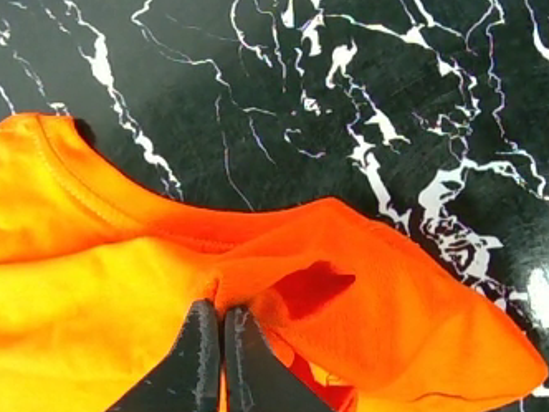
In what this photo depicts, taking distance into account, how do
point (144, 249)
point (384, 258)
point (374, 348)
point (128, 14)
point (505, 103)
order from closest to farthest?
1. point (374, 348)
2. point (384, 258)
3. point (505, 103)
4. point (144, 249)
5. point (128, 14)

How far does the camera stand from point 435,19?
30.1cm

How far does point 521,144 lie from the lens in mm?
289

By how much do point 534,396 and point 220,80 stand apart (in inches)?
8.32

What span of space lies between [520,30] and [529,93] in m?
0.027

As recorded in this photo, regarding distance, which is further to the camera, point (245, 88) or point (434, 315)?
point (245, 88)

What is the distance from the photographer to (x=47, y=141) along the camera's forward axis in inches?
14.01

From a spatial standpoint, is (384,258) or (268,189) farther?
(268,189)

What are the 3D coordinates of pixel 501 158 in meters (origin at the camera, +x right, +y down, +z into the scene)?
(0.099, -0.021, 0.292)

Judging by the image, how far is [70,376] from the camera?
1.084 feet

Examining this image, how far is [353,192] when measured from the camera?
0.314 metres

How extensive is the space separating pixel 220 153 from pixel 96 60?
9.4 cm

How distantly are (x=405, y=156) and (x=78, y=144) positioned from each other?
0.178 metres

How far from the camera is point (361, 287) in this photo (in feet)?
0.718

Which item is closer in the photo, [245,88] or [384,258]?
[384,258]

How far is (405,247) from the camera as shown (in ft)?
0.926

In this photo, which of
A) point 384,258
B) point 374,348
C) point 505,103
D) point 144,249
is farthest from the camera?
point 144,249

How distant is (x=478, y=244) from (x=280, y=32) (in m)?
0.139

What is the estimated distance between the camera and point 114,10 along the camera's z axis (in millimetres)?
358

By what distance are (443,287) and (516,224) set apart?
5.5 centimetres

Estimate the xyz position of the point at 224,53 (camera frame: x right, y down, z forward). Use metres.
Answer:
(-0.026, -0.078, 0.336)

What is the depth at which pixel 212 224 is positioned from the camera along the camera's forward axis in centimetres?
32.9

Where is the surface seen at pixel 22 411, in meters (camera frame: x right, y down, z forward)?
(-0.142, 0.116, 0.351)
